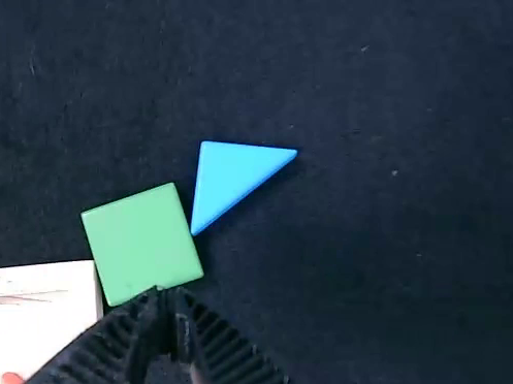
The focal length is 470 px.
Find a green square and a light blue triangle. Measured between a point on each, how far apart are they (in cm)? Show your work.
Green square: at (140, 243), depth ≈ 16.7 cm
Light blue triangle: at (230, 176), depth ≈ 16.8 cm
Gap in the image plane ≈ 4.0 cm
Depth gap = 16.8 − 16.7 = 0.1 cm
Distance = √(gap in the image plane² + depth gap²) = √(4.0² + 0.1²) = 4.0 cm
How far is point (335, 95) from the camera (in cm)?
17.7
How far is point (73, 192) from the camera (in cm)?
18.0
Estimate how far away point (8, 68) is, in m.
0.186
